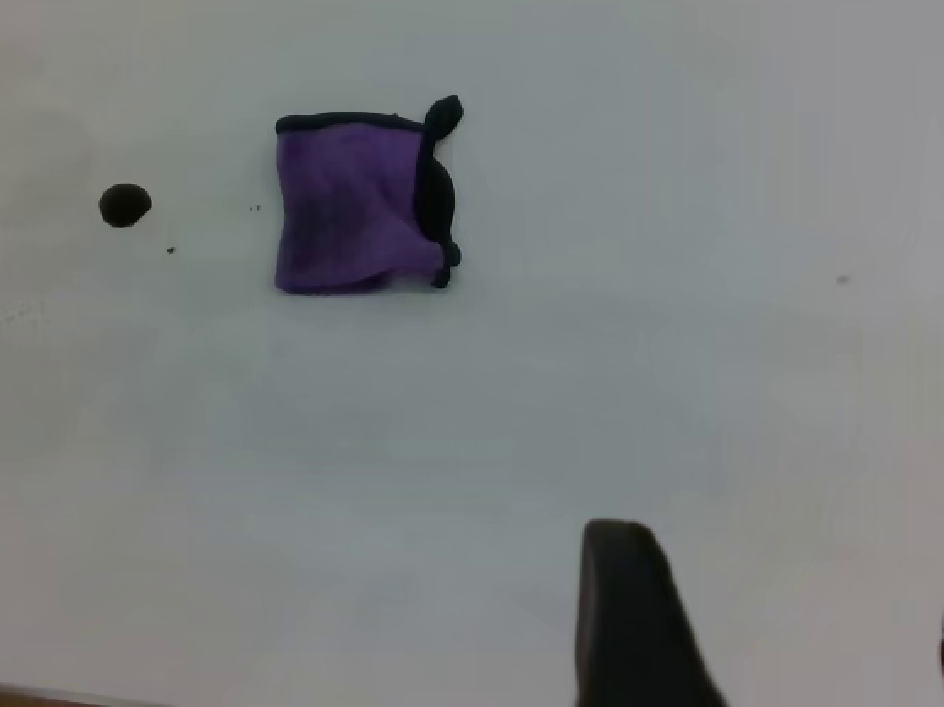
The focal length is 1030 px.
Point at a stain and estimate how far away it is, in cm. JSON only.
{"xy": [124, 203], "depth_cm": 60.3}
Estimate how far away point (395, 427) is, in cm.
51.8
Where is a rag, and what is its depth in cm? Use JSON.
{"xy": [361, 203], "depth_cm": 57.3}
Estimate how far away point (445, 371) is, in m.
0.533
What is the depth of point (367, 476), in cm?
50.5
